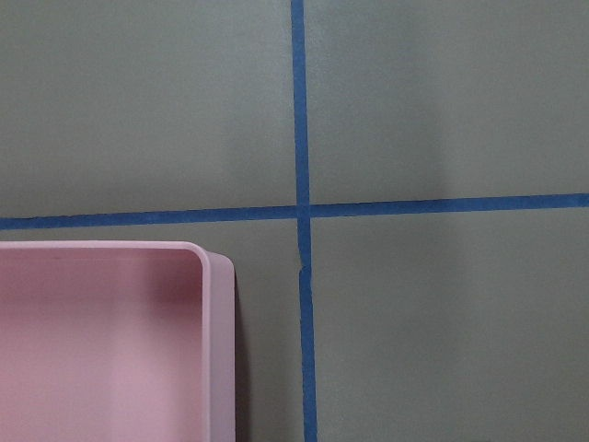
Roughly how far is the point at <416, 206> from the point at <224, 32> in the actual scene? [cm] 20.9 cm
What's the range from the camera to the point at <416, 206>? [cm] 32.7 cm
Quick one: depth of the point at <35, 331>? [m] 0.343 m
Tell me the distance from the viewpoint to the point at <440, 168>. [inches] 12.9 in
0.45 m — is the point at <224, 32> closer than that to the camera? yes
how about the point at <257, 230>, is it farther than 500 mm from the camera no
